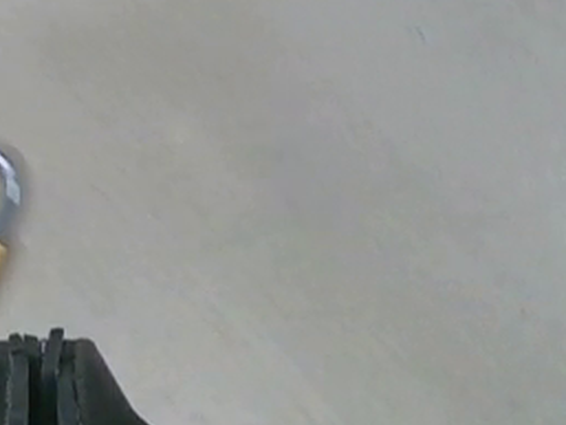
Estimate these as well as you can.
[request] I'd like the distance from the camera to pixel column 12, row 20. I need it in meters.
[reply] It's 0.304 m away.
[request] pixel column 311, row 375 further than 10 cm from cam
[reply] yes
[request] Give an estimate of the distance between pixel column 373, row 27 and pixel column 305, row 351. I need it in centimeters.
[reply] About 9.9 cm, straight-line.
